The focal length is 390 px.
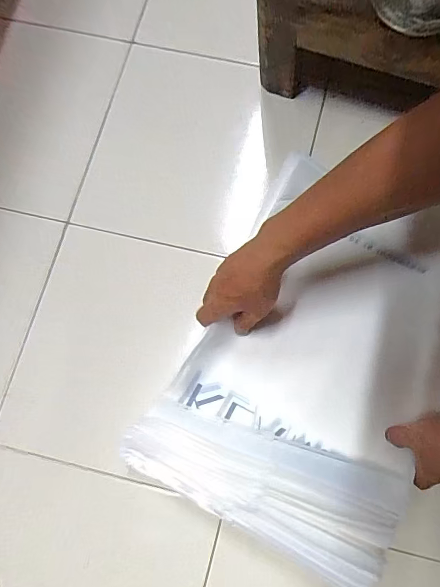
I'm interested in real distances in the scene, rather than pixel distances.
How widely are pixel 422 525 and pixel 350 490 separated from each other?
0.714 ft

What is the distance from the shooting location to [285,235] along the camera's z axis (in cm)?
36.7

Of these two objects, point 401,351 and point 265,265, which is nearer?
point 265,265

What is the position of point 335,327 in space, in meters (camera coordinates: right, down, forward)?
(0.150, 0.046, 0.478)

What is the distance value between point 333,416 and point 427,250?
0.796ft

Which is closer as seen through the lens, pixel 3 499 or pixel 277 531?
pixel 277 531

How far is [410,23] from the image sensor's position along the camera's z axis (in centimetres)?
42.3

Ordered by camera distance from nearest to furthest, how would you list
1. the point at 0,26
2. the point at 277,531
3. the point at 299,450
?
the point at 277,531
the point at 299,450
the point at 0,26

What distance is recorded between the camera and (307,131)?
2.035 feet

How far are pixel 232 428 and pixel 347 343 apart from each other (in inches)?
7.02

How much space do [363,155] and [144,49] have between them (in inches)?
18.47

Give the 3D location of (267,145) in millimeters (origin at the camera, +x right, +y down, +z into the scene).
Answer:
(81, -224, 639)

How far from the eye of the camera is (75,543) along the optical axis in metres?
0.467

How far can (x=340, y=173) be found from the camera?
34.0 cm

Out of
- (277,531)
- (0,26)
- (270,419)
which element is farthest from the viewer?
(0,26)

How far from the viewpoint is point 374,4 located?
1.427 feet

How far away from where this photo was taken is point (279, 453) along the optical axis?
40.3 cm

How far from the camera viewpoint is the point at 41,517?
47.6 cm

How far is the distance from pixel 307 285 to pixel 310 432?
0.606 ft

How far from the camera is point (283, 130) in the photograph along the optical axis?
24.56 inches

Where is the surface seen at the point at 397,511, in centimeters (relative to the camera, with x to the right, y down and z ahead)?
(18.9, 23.2, 36.6)

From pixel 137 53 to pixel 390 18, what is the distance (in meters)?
0.383
